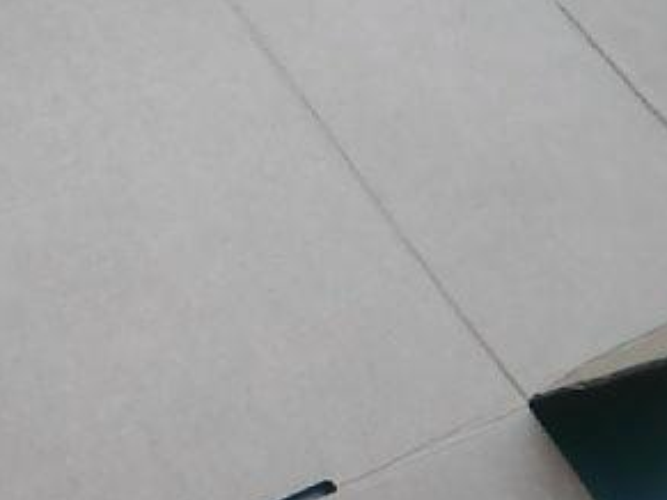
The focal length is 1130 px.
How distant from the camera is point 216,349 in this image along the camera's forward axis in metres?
0.301

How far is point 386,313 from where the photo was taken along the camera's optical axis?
1.061 feet

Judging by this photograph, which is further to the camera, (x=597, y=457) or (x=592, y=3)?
(x=592, y=3)

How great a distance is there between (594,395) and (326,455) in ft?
0.270

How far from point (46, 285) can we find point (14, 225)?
0.022 m

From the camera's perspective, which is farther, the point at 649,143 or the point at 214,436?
the point at 649,143

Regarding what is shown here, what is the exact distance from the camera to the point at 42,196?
1.037ft

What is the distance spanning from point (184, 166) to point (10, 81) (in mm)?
59

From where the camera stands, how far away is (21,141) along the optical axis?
326mm

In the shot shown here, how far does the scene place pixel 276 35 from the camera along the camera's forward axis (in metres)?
0.379

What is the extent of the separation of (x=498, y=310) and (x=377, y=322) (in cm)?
3.8

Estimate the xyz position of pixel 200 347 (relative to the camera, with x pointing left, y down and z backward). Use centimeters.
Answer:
(3.5, 2.6, -30.1)

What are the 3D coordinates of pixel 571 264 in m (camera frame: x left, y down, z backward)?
(-0.071, 0.005, -0.352)

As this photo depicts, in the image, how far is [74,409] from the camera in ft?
0.918

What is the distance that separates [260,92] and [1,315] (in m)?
0.117

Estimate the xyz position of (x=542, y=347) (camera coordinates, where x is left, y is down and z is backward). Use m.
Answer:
(-0.059, 0.028, -0.331)

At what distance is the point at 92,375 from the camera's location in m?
0.287

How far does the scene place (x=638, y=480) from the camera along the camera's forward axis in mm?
313

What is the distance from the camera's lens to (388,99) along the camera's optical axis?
374 mm
